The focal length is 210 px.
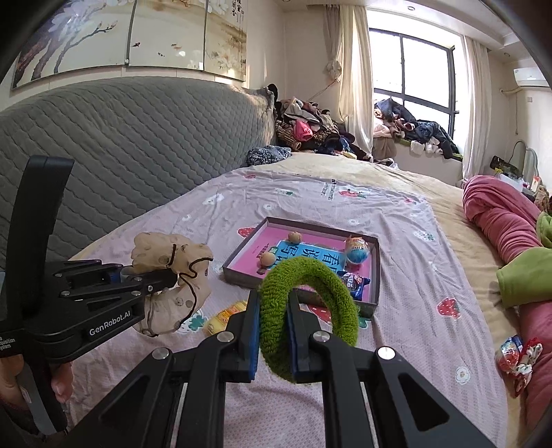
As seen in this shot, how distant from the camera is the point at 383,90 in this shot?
2.335 m

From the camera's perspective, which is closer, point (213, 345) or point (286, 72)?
point (213, 345)

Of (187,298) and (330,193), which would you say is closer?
(187,298)

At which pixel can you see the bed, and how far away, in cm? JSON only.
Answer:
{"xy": [414, 293], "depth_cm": 35.8}

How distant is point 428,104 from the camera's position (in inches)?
83.01

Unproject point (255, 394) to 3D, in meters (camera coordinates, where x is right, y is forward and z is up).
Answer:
(-0.023, 0.215, -0.194)

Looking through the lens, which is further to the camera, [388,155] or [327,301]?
[388,155]

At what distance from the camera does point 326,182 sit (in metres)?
0.912

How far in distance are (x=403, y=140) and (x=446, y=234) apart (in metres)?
2.294

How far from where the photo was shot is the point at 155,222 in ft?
1.900

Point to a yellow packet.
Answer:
[224, 315]

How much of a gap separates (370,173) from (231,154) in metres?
0.857

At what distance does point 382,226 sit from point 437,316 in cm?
33.3

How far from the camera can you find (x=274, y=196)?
0.756 meters

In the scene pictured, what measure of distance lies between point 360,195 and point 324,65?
237.1 cm

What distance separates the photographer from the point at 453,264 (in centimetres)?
42.0

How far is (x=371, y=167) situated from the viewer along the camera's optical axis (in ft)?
4.374

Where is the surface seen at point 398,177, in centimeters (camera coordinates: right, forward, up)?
(80.7, 115.7, 41.2)

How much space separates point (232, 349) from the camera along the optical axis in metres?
0.072
